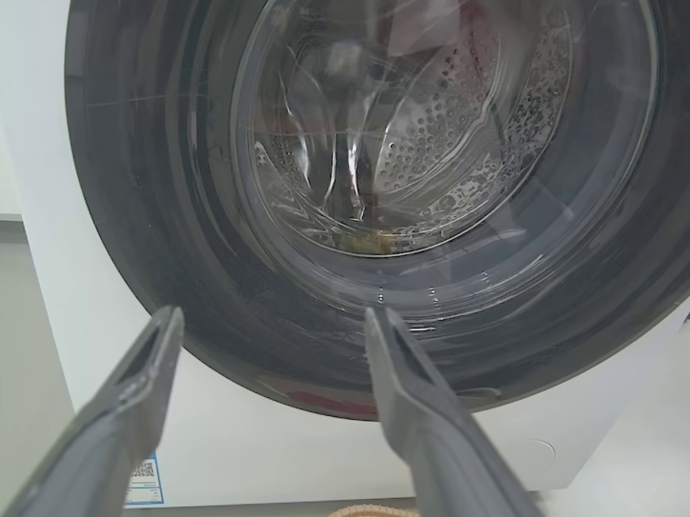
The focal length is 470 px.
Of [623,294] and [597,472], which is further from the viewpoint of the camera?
[597,472]

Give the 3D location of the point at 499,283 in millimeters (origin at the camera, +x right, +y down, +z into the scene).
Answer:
(132, 23, 427)

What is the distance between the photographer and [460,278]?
428mm

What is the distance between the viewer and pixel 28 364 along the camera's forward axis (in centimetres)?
65.6

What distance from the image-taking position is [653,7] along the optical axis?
321 millimetres

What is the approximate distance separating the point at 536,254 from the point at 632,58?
0.505 feet

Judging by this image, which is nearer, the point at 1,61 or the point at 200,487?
the point at 1,61

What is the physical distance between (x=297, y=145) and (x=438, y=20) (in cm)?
12.2

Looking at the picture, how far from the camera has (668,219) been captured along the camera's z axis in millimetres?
391

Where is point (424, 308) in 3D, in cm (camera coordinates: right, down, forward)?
(6.8, 4.5, 41.5)

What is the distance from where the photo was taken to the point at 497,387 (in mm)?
428

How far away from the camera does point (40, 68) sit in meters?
0.264

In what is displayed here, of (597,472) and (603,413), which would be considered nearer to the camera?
(603,413)

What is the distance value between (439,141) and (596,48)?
0.114m

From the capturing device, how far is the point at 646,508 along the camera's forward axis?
2.278ft

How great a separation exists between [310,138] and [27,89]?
0.628ft

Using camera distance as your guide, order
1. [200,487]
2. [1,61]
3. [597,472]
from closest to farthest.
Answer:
1. [1,61]
2. [200,487]
3. [597,472]

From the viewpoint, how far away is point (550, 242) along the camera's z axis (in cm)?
42.1

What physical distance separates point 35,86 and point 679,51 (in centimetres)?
40.4

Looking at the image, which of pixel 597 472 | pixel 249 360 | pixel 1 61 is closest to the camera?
pixel 1 61

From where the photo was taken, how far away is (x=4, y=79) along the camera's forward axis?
26.3 centimetres

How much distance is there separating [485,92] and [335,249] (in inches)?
6.29

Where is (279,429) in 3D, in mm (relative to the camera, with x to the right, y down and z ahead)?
(-65, 176, 460)
